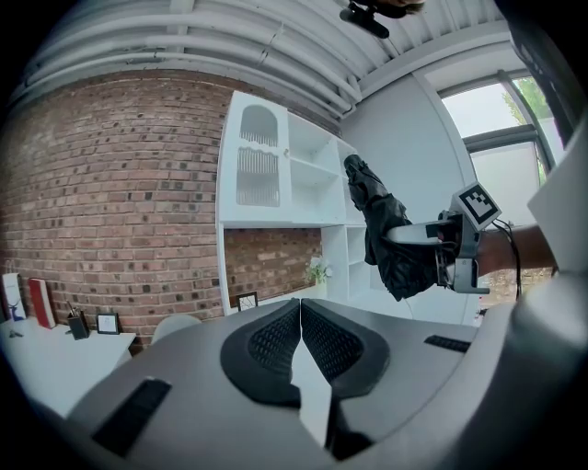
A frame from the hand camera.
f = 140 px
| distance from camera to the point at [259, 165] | 53.8cm. |
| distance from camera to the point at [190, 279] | 61.7cm. |
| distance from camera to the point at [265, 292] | 84.6cm. |
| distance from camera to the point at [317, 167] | 74.4cm. |
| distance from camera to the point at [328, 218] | 93.7cm. |
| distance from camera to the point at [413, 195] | 93.2cm. |
